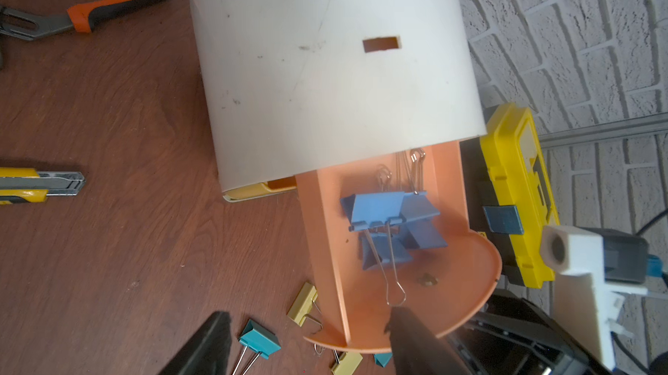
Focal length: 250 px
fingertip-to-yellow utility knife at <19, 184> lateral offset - 9.6 inches to the left
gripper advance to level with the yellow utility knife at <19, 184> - 4.7 inches
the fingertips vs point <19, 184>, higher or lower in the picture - lower
